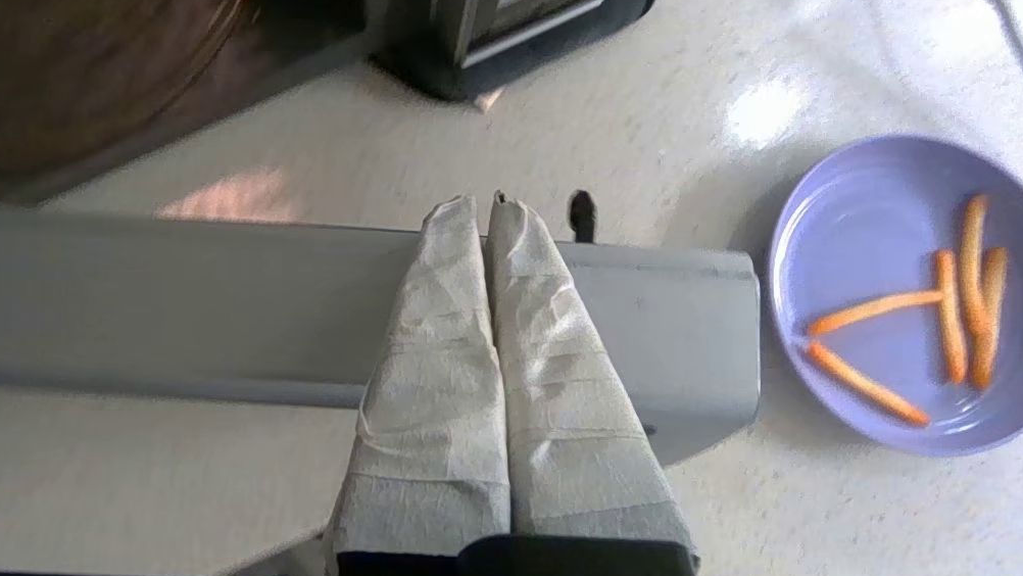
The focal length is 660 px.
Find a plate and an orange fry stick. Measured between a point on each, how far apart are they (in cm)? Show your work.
Plate: at (877, 200), depth ≈ 41.5 cm
Orange fry stick: at (890, 401), depth ≈ 39.3 cm
Offset across the image ≈ 12.4 cm
Depth offset = 41.5 - 39.3 = 2.2 cm
Straight-line distance = √(offset across the image² + depth offset²) = √(12.4² + 2.2²) = 12.6 cm
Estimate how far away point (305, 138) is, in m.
0.412
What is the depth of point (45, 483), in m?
0.383
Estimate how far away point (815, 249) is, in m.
0.412
